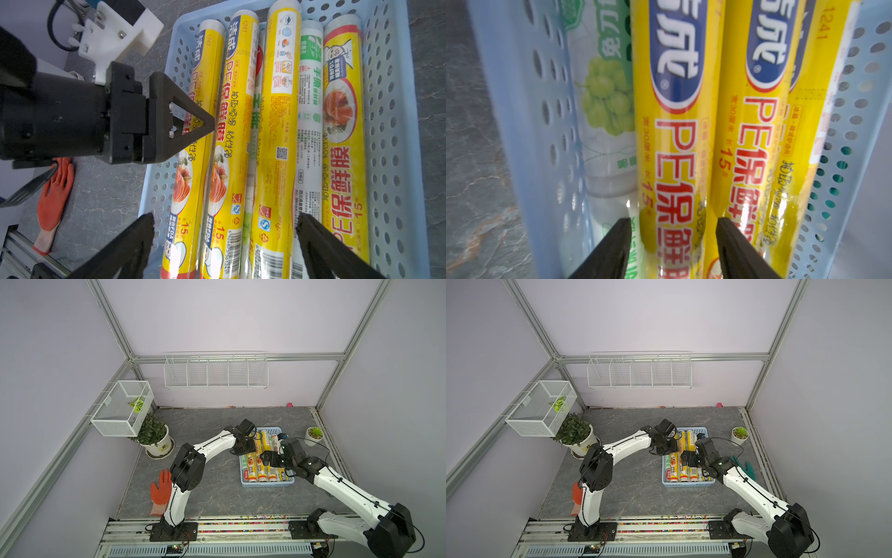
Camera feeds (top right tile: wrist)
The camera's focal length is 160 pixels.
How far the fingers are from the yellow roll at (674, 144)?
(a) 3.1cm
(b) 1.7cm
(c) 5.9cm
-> (c) 5.9cm
